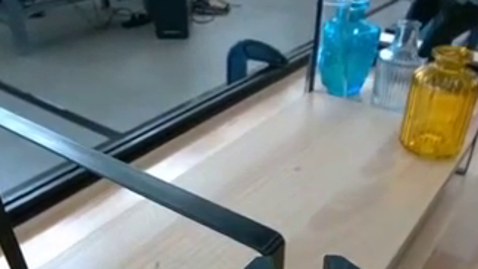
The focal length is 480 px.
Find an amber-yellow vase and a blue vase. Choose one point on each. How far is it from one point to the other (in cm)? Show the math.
Amber-yellow vase: pixel (444, 83), depth ≈ 43.1 cm
Blue vase: pixel (350, 36), depth ≈ 63.1 cm
Offset in the image plane ≈ 12.0 cm
Depth offset = 63.1 − 43.1 = 20.0 cm
Total distance = √(offset in the image plane² + depth offset²) = √(12.0² + 20.0²) = 23.3 cm
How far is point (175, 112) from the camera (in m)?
0.602
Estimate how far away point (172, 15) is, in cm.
357.7
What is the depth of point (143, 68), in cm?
317.8
